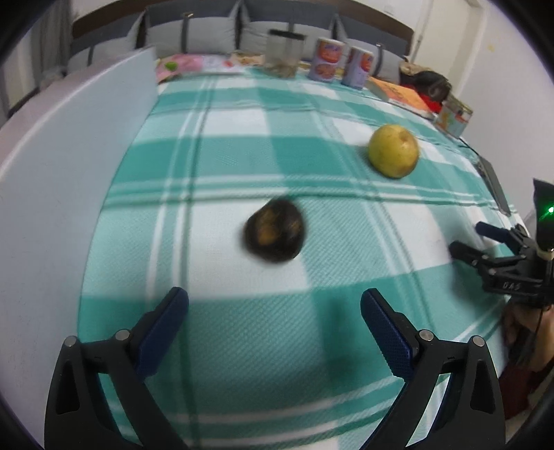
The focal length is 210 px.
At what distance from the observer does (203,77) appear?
35.4 centimetres

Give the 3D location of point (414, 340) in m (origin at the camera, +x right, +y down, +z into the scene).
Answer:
(0.054, 0.043, 0.061)

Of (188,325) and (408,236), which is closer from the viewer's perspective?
(188,325)

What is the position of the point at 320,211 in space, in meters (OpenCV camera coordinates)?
(0.037, -0.014, 0.171)

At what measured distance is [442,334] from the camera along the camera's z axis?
11.7 centimetres

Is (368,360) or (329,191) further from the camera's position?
(329,191)

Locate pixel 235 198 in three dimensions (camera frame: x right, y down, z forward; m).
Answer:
(-0.031, -0.024, 0.168)

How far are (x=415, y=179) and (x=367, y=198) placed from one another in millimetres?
111

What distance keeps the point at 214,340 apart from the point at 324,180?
0.162 m

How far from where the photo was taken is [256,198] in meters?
0.170

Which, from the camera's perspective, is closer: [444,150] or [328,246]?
[328,246]

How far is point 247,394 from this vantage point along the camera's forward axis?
0.297ft

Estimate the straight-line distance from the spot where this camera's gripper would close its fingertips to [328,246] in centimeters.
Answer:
5.1

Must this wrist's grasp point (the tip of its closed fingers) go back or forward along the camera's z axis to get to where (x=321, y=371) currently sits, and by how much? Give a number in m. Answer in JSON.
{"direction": "back", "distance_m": 0.028}

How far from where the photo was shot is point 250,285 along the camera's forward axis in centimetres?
12.9

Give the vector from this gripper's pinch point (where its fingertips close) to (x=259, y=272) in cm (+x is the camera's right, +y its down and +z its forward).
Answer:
(-1.0, -0.7, 0.4)

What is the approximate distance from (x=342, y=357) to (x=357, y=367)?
0.013m

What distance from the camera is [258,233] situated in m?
0.129

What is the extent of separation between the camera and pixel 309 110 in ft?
0.954

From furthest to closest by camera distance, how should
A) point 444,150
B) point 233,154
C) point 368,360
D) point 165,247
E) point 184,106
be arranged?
1. point 444,150
2. point 184,106
3. point 233,154
4. point 165,247
5. point 368,360

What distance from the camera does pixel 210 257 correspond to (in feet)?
0.448

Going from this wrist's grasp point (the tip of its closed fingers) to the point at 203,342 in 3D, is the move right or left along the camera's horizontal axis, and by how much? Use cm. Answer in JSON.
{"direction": "left", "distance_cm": 4.0}

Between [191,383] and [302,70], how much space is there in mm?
663

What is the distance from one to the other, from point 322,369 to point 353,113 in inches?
14.96

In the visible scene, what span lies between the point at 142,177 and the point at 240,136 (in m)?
0.114

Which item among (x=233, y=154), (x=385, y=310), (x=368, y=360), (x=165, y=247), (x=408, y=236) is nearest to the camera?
(x=385, y=310)

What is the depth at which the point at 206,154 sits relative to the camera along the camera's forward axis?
0.644ft
